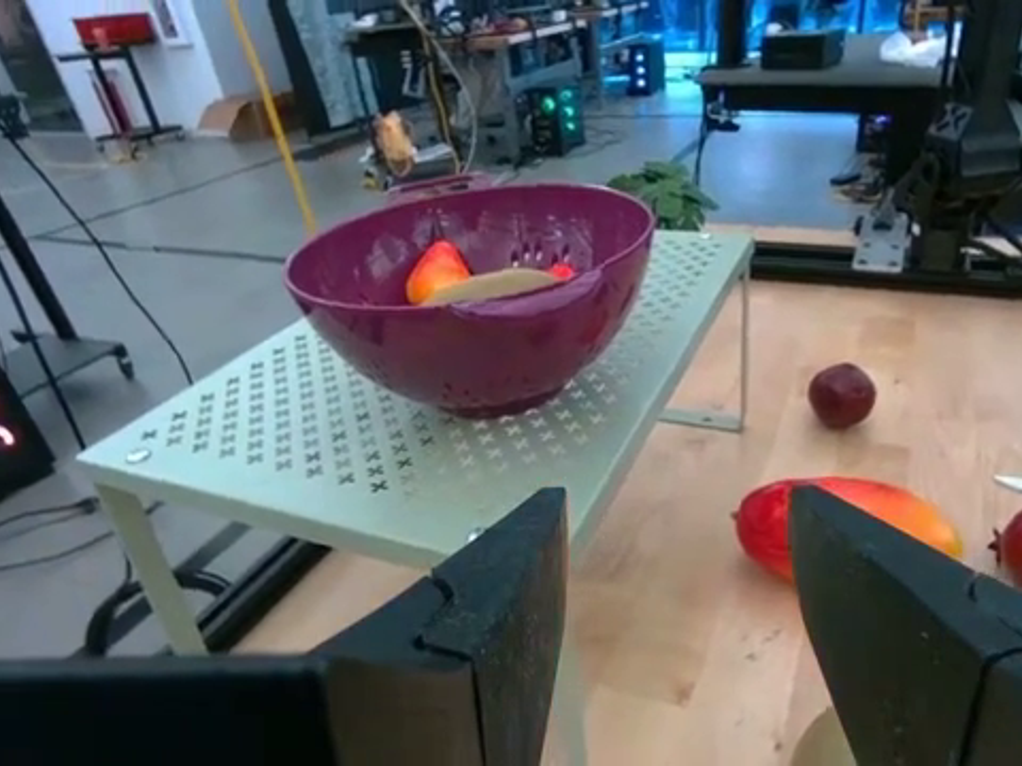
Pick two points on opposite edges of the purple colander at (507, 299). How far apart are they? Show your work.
Physical size ≈ 12.8 cm
Endpoints: (287, 284), (629, 308)
Size in the image = √((629 - 287)² + (308 - 284)²) = 343 px
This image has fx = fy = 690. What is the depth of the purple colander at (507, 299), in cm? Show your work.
Depth = focal length · physical size / size in the image = 690 · 12.8 / 343 = 25.7 cm
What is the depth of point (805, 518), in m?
0.097
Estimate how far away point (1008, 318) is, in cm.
64.0
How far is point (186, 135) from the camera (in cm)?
591.4
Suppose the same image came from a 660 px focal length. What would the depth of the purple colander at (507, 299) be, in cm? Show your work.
Depth = focal length · physical size / size in the image = 660 · 12.8 / 343 = 24.6 cm
